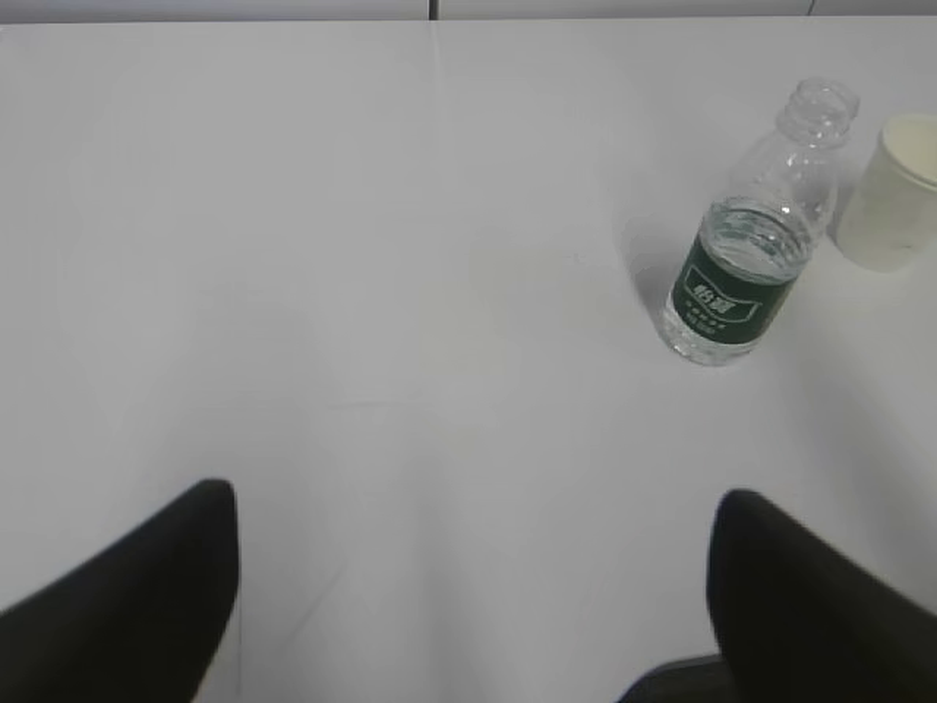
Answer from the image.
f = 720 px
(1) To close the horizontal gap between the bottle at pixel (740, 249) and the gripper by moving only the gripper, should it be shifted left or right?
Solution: right
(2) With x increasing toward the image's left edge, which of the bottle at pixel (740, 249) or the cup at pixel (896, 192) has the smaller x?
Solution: the cup
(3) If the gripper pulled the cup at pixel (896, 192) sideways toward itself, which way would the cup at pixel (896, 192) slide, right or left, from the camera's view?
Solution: left
